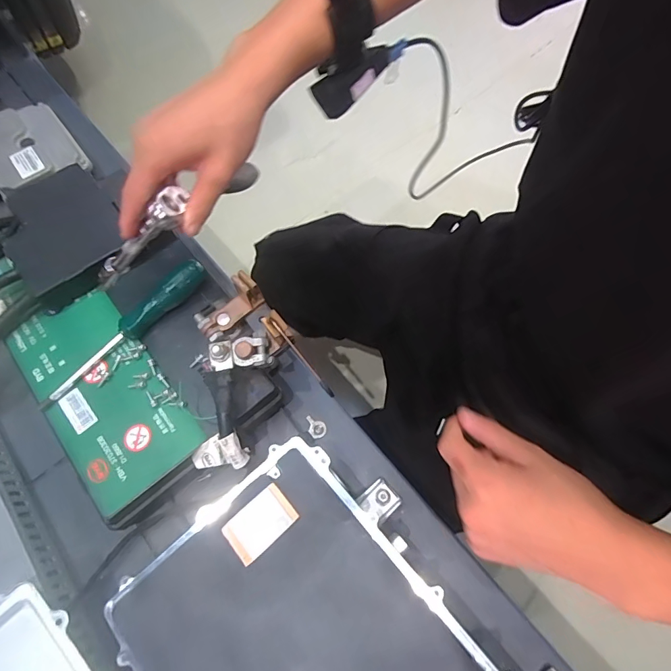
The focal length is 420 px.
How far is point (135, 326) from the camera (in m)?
0.393
